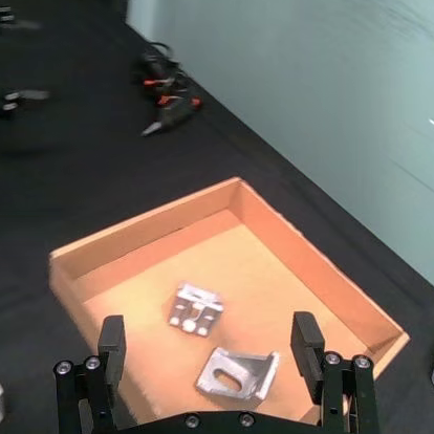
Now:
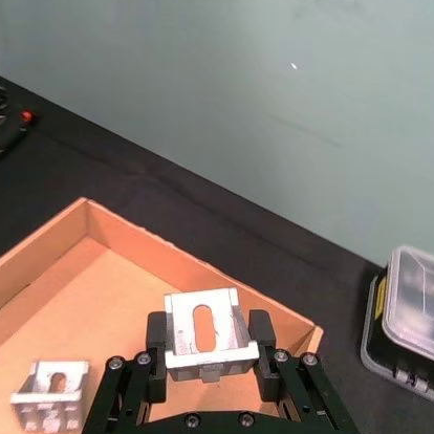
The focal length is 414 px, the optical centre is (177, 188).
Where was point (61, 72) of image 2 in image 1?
[208, 71]
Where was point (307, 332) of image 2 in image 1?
[393, 336]
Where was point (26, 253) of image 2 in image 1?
[191, 204]
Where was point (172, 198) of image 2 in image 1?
[298, 202]
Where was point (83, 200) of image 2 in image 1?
[237, 179]
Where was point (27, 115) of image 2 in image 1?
[196, 101]
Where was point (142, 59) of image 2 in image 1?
[287, 79]
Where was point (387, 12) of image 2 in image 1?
out of view
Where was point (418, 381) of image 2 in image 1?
out of view
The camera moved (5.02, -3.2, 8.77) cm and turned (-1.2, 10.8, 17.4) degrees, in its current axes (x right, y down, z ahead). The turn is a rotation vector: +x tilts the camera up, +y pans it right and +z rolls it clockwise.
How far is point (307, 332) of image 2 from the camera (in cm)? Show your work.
In image 1: (393, 336)
Lens distortion: small
Without the rotation = (393, 336) rotated by (1.2, -10.8, -17.4) degrees = (331, 261)
Disparity in y = 261 - 332 = -71 px
Pixels from centre = 261 - 188 = 73 px
Depth = (focal length * move down - pixels from centre * move ahead) / disparity = (414 * (-3.2) - 73 * 8.77) / (-71) = (-1324.8 - 640.21) / (-71) = -1965.01 / (-71) = 27.7 cm
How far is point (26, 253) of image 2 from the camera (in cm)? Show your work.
In image 1: (191, 204)
Lens distortion: small
Without the rotation = (191, 204) rotated by (1.2, -10.8, -17.4) degrees = (117, 202)
Disparity in x = 117 - 26 = 91 px
Pixels from centre = 117 - 177 = -60 px
Depth = (focal length * move right - pixels from centre * move ahead) / disparity = (414 * 5.02 - (-60) * 8.77) / 91 = (2078.28 - (-526.2)) / 91 = 2604.48 / 91 = 28.6 cm
